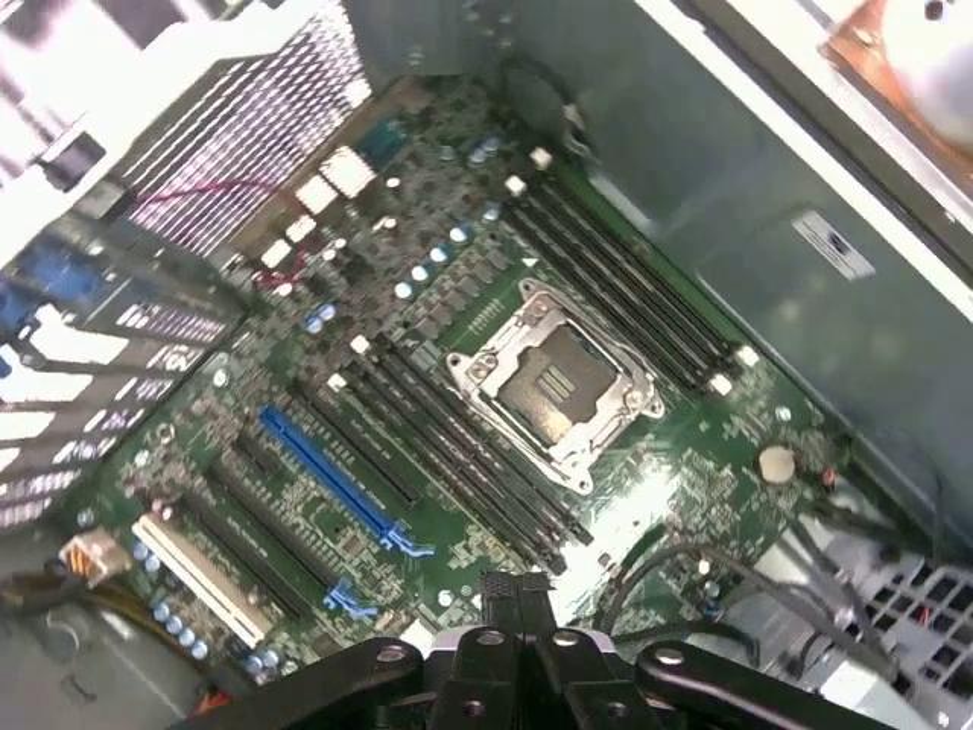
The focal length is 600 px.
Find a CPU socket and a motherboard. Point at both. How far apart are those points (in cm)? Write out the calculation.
CPU socket: at (555, 384), depth: about 31.8 cm
Motherboard: at (467, 380), depth: about 31.6 cm
Difference in the image plane: about 4.7 cm
Depth difference = 31.8 - 31.6 = 0.2 cm
Straight-line distance = sqrt(difference in the image plane^2 + depth difference^2) = sqrt(4.7^2 + 0.2^2) = 4.7 cm
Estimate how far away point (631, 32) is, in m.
0.193
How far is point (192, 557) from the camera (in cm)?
30.1
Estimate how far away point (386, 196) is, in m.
0.321
